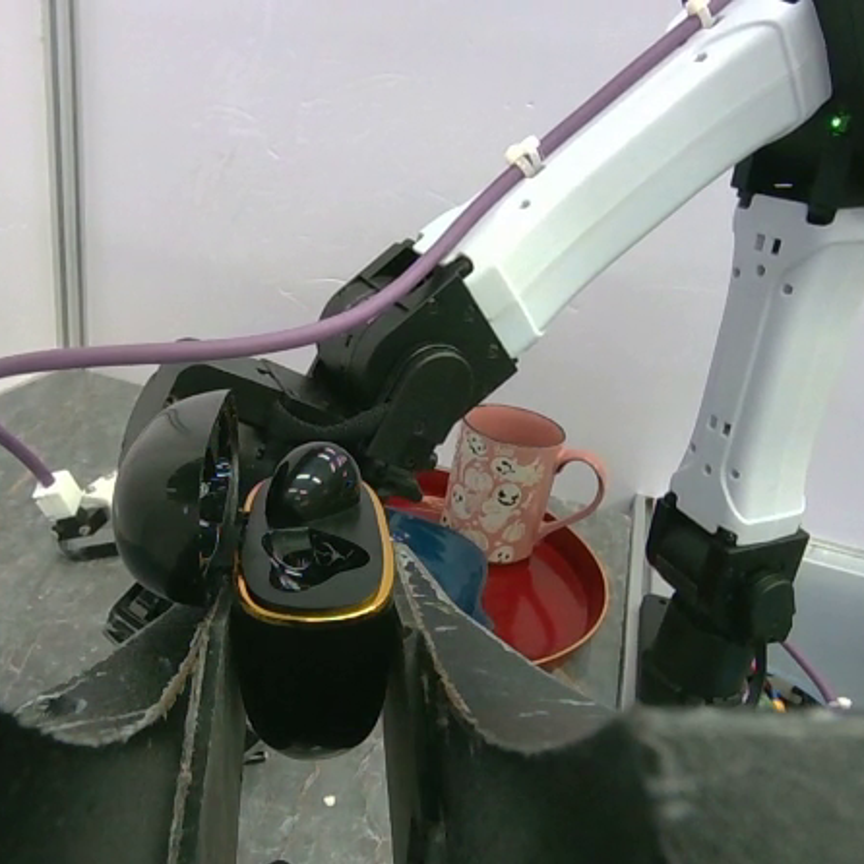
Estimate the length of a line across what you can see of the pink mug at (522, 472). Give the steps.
Real size ≈ 12.0 cm
Edge pixels: (471, 537), (559, 427)
Size in pixels = √((559 − 471)² + (537 − 427)²) = 141 px
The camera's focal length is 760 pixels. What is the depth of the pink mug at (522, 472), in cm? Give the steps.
Distance from the camera = focal length × real size ÷ size in pixels = 760 × 12.0 ÷ 141 = 64.7 cm
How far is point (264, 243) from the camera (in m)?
0.863
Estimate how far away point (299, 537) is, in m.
0.127
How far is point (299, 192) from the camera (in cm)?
82.6
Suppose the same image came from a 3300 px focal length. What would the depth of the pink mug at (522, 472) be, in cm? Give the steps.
Distance from the camera = focal length × real size ÷ size in pixels = 3300 × 12.0 ÷ 141 = 280.9 cm
